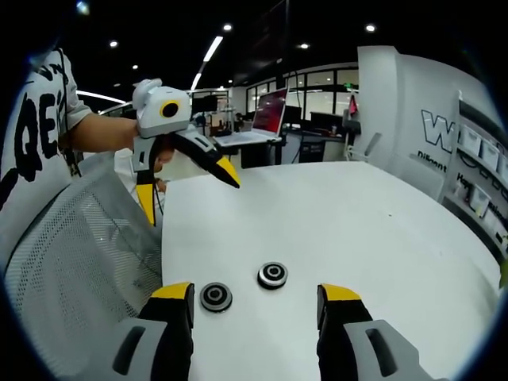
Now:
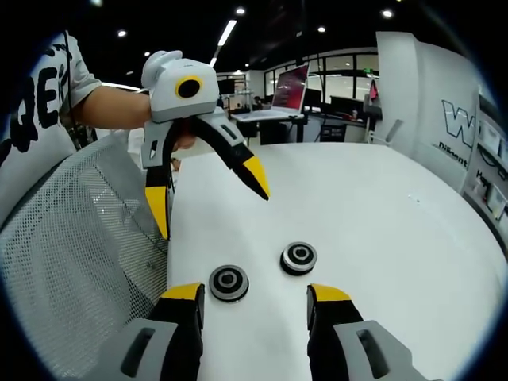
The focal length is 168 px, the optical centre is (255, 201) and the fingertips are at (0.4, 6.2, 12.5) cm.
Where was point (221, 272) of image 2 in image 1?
[210, 288]
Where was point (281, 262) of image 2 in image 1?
[258, 279]
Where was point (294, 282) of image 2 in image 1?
[270, 295]
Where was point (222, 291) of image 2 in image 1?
[211, 303]
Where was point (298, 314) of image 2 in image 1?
[275, 322]
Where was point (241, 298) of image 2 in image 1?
[227, 308]
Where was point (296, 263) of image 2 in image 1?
[270, 279]
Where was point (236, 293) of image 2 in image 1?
[222, 305]
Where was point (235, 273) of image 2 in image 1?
[220, 289]
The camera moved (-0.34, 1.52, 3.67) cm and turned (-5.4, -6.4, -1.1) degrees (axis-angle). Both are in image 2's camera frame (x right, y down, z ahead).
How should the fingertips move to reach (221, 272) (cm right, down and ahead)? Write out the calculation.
Match in image 1: (210, 288)
Lens distortion: too large to triangulate
Estimated depth ≈ 17.0 cm
Right of the camera ≈ -3.7 cm
Down from the camera ≈ 7.8 cm
Offset = (right, down, depth) - fingertips = (-3.7, 7.8, 17.0) - (0.4, 6.2, 12.5) = (-4.1, 1.6, 4.5) cm
Between the fingers? no
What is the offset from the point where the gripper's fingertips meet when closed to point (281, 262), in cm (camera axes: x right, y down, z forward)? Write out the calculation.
Match in image 1: (258, 279)
Lens distortion: small
With the camera's turn undone = (258, 279) rotated by (5.4, 6.4, 1.1) degrees = (275, 261)
Disparity in x = 275 - 281 = -6 px, too small to triangulate
Estimated depth ≈ 19.4 cm
Right of the camera ≈ 3.1 cm
Down from the camera ≈ 7.4 cm
Offset = (right, down, depth) - fingertips = (3.1, 7.4, 19.4) - (0.4, 6.2, 12.5) = (2.7, 1.2, 6.9) cm
Between the fingers? no
